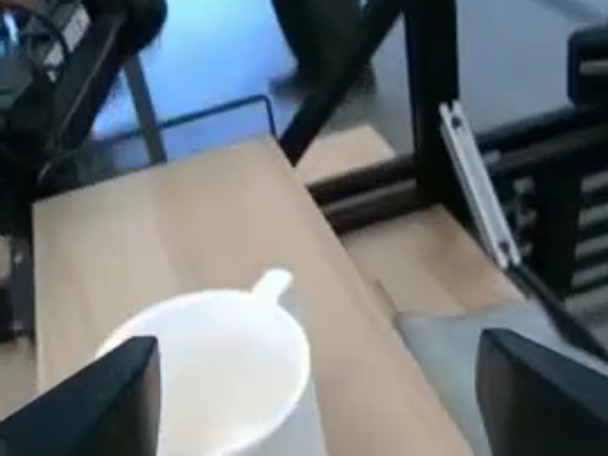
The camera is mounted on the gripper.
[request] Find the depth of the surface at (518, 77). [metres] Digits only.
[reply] 2.626
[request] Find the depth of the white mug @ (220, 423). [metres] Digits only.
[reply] 0.309
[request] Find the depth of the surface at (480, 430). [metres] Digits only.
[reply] 0.486
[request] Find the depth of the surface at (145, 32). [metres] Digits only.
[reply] 0.739
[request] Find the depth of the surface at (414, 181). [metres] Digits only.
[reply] 0.736
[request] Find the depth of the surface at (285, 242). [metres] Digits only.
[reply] 0.479
